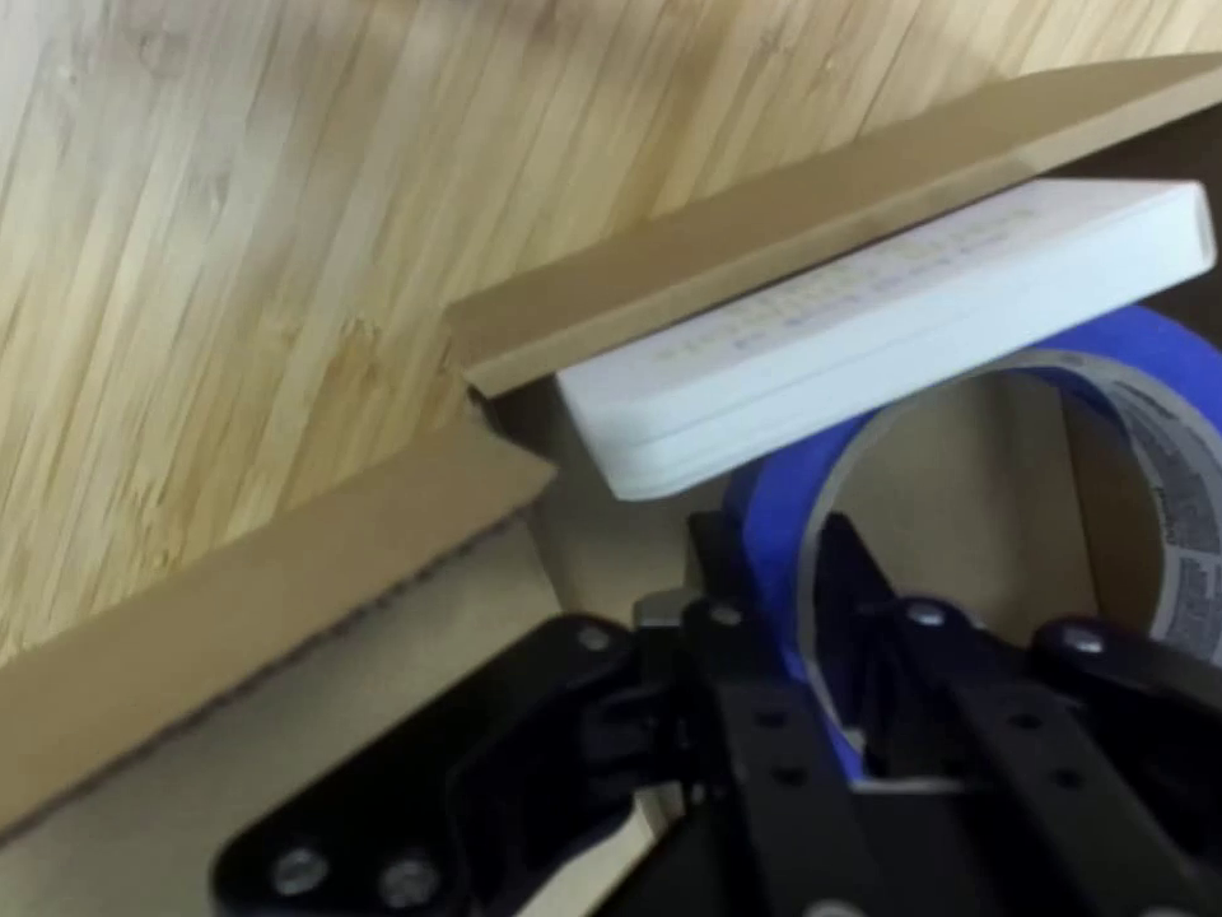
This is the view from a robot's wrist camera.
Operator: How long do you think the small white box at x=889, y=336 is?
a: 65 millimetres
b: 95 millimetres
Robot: b
